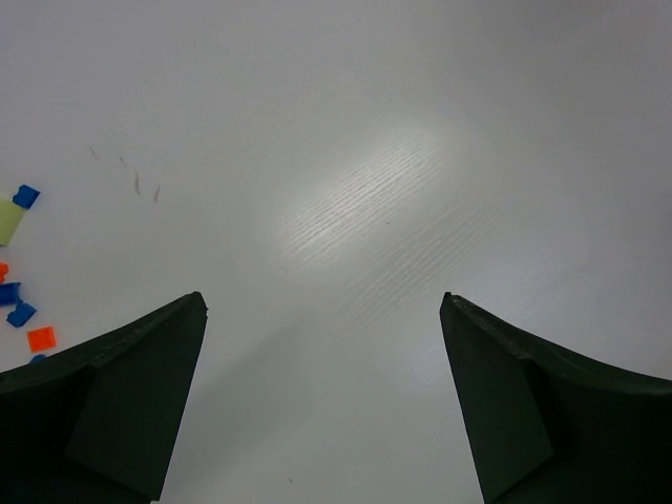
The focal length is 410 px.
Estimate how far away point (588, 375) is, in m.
0.072
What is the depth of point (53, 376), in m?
0.077
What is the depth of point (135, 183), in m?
0.328
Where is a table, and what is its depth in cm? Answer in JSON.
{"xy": [368, 159], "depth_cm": 36.9}
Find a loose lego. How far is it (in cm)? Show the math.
Pixel: (23, 312)
Edges: (11, 323), (29, 305)
Size in pixels = √((29 − 11)² + (323 − 305)²) = 25 px
Physical size ≈ 1.8 cm
Distance = focal length × physical size / size in pixels = 410 × 1.8 / 25 = 29.5 cm
